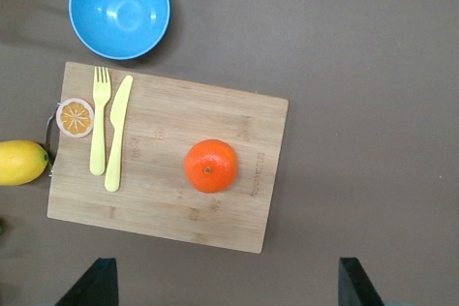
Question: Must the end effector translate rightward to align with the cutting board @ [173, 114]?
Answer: No.

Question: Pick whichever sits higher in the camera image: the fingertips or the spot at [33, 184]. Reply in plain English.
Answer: In the camera image, the spot at [33, 184] appears higher than the fingertips.

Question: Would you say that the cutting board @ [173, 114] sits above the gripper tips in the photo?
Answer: Yes.

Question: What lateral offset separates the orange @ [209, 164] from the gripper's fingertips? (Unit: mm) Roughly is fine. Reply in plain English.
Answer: The sideways correction needed to align the end effector with the orange @ [209, 164] is 48 mm to the left.

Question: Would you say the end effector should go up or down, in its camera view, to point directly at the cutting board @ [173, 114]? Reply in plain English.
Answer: To point straight at the cutting board @ [173, 114], the robot's hand shifts in its camera picture up.

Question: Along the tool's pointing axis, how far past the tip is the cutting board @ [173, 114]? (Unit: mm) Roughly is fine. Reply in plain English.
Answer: The forward offset of the cutting board @ [173, 114] from the gripper's fingertips along the approach axis is 392 mm.

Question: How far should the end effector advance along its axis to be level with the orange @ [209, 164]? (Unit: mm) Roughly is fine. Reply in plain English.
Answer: Along the gripper's pointing direction, the orange @ [209, 164] lies ahead of the fingertips by 335 mm.

